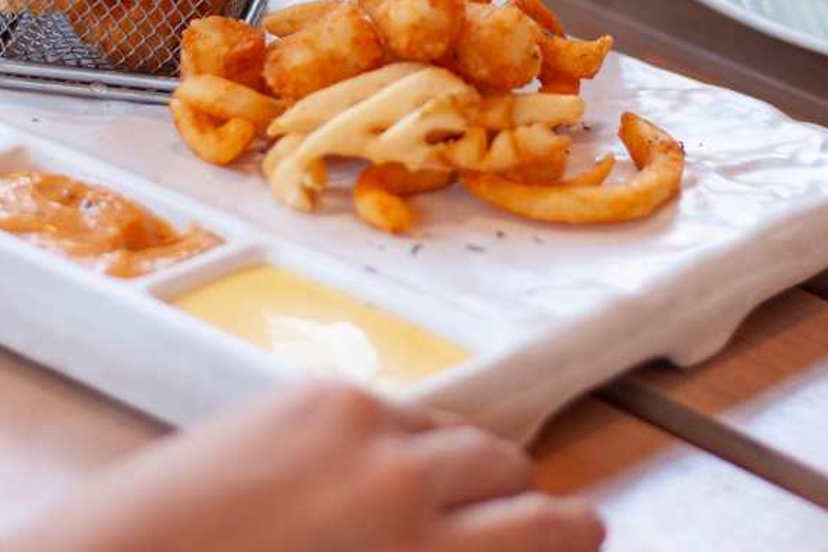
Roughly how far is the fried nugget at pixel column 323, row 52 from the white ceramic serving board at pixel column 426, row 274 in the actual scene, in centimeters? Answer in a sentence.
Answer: Going straight from the fried nugget at pixel column 323, row 52 to the white ceramic serving board at pixel column 426, row 274 covers 8.5 centimeters.
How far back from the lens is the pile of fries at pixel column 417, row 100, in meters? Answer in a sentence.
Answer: In this image, the depth of the pile of fries at pixel column 417, row 100 is roughly 0.947 meters.
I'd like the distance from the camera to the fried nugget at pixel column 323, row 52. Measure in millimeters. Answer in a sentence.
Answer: The fried nugget at pixel column 323, row 52 is at a depth of 961 millimeters.
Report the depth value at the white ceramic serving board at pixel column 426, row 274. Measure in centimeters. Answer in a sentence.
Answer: The white ceramic serving board at pixel column 426, row 274 has a depth from the camera of 91.5 centimeters.
